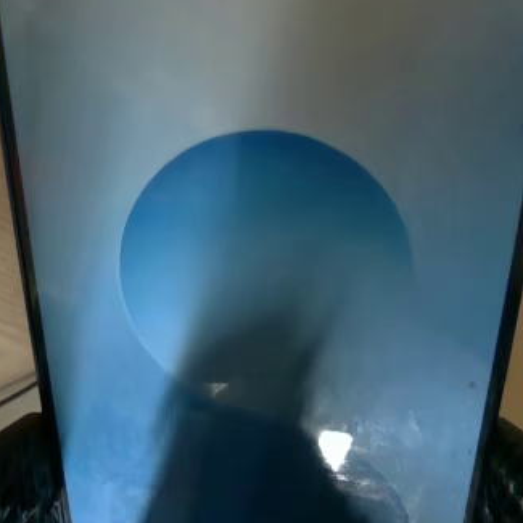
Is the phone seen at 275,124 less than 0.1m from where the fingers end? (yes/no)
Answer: yes
